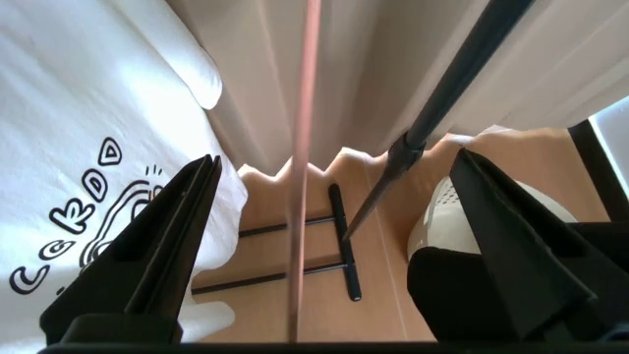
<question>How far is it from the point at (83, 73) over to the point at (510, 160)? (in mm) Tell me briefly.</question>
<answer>About 1269 millimetres apart.</answer>
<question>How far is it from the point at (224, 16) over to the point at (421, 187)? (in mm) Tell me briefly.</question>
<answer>About 914 millimetres apart.</answer>
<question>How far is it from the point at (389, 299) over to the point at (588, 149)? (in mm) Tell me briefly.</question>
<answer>About 895 millimetres apart.</answer>
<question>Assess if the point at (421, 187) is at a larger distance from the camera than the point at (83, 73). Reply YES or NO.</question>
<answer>YES.</answer>
